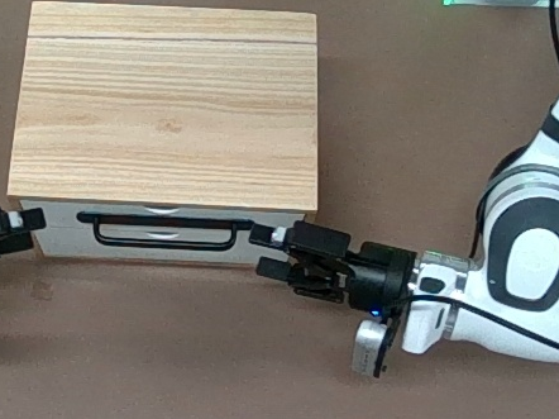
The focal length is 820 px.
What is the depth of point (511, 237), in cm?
76.3
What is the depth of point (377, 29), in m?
1.24
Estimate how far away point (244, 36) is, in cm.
98.7
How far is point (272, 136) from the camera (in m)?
0.94
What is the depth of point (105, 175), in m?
0.93
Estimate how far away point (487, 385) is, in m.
1.07
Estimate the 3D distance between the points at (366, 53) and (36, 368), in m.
0.67
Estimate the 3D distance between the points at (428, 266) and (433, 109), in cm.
45.8
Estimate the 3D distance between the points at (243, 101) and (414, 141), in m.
0.35
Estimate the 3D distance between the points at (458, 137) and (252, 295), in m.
0.39
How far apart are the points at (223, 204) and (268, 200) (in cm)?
5.1
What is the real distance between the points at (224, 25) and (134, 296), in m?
0.37
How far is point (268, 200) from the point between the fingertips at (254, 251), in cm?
5.9
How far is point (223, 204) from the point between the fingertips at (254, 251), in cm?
6.3
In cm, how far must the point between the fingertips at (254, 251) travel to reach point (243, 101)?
18.0
